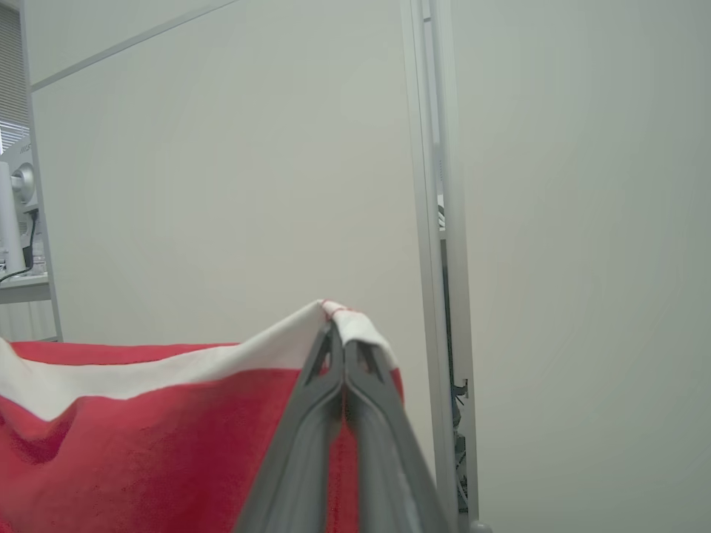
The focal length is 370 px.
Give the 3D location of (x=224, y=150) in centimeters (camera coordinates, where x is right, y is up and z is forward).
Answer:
(-27.4, 24.0, 75.9)

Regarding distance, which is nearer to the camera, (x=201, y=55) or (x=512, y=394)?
(x=512, y=394)

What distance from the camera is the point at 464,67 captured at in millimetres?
614

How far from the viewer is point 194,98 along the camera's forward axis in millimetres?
782

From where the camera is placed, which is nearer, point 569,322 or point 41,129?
point 569,322

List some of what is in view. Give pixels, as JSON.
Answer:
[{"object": "garment", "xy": [125, 443]}, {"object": "monitor", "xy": [15, 207]}]

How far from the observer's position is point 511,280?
0.590m

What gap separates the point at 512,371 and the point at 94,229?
1002mm

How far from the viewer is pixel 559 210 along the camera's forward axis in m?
0.567

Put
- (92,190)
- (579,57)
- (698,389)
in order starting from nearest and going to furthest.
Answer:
1. (698,389)
2. (579,57)
3. (92,190)

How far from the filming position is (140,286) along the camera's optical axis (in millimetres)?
835

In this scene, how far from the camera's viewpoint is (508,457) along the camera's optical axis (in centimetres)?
57.9

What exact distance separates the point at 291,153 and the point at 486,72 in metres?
0.360

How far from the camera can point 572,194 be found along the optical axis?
562mm

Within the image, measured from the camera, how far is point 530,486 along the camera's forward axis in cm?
56.5

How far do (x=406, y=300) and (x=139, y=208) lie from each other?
660 millimetres

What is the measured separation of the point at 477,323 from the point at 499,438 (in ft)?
0.638

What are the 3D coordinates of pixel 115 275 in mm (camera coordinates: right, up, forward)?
(-590, -20, 861)
